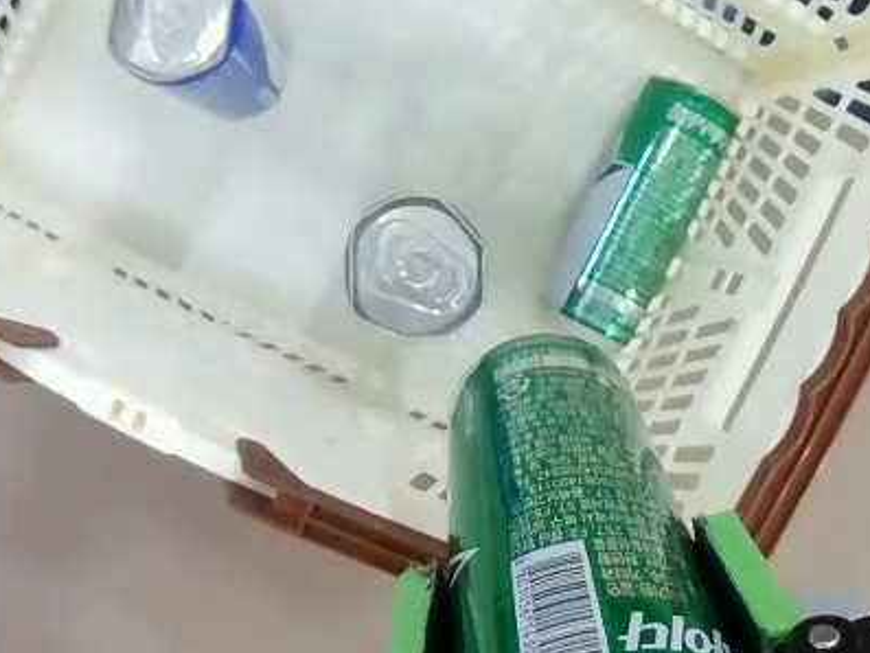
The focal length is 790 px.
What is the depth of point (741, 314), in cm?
31.2
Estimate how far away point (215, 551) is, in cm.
42.5
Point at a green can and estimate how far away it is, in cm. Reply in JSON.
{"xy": [647, 209], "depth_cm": 37.5}
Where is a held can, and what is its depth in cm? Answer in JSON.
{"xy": [566, 548], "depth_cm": 12.0}
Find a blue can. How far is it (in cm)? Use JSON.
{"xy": [193, 27], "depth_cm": 24.5}
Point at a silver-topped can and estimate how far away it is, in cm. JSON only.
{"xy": [417, 266], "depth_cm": 28.9}
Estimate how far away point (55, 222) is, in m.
0.342
